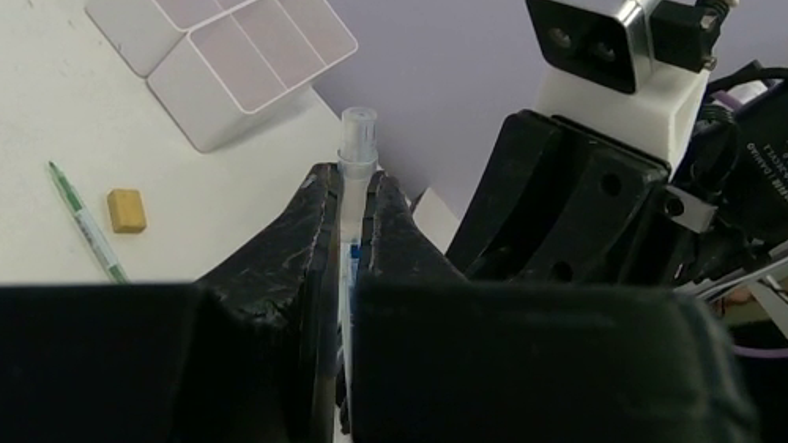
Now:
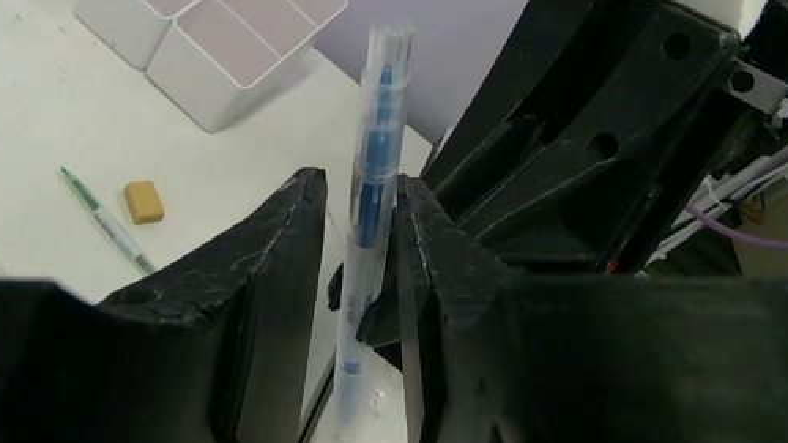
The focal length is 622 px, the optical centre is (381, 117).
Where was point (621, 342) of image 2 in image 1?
on the gripper
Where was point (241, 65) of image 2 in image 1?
[245, 90]
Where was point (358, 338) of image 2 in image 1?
moved
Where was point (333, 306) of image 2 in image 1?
moved
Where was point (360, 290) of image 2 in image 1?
moved
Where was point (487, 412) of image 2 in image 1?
on the gripper
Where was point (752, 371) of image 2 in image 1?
on the gripper
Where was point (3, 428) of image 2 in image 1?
on the gripper
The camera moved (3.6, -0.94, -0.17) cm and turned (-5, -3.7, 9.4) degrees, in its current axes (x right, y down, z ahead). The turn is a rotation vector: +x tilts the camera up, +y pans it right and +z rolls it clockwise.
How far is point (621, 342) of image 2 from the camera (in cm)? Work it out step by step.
Same point in image 1: it moves with the camera, so can't triangulate
Estimated depth ≈ 3.2 cm
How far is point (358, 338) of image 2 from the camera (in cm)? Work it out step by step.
Same point in image 1: it moved, so can't triangulate
Estimated depth ≈ 15.7 cm
